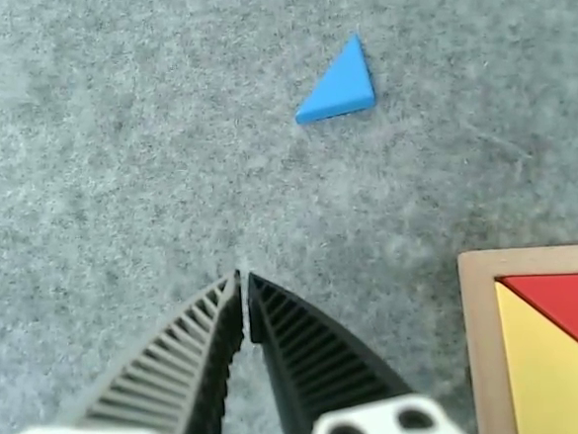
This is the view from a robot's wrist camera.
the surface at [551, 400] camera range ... 14.4 cm
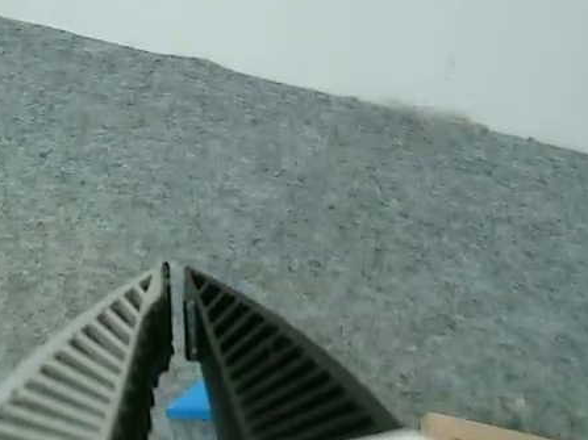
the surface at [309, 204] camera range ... 36.0 cm
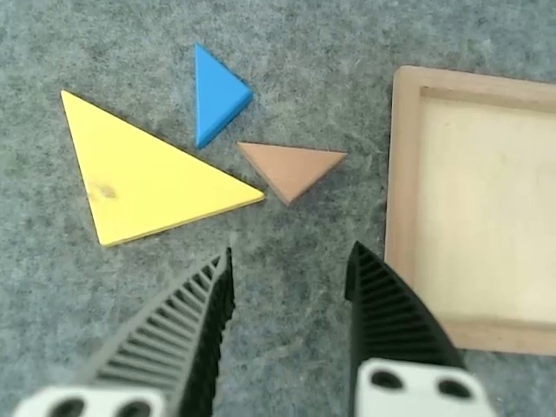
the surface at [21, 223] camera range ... 15.5 cm
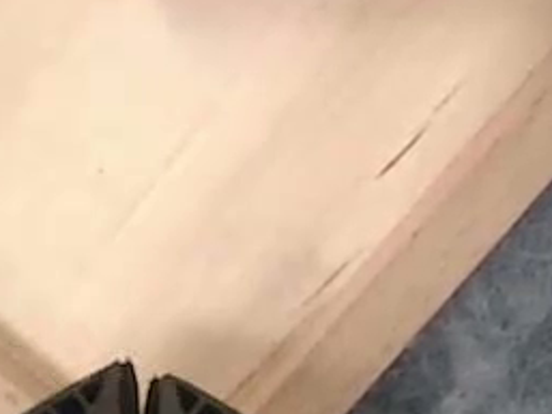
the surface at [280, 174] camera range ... 13.7 cm
